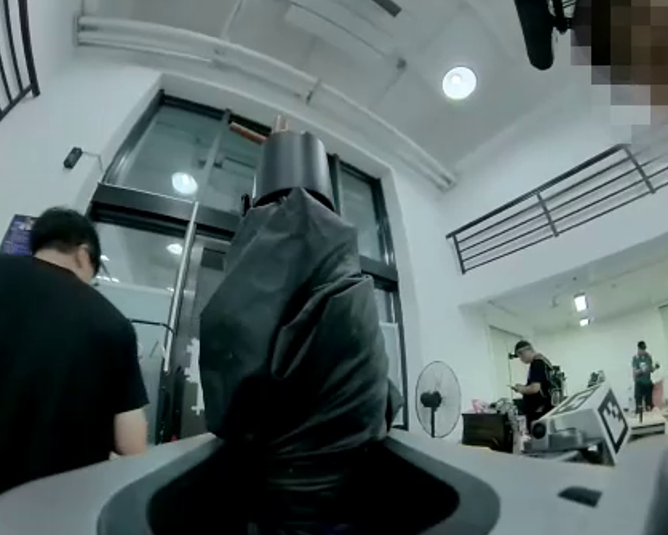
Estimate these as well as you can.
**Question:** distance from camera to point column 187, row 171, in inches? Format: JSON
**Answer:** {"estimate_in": 85}

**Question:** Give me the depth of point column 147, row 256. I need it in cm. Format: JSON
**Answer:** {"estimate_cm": 162}

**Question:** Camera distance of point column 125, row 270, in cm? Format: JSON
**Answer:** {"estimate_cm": 147}

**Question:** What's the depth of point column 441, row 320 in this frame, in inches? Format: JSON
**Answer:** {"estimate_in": 123}

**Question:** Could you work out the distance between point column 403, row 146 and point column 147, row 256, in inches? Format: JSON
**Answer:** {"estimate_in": 149}

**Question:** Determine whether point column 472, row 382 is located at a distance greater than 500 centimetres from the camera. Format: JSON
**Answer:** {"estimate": false}

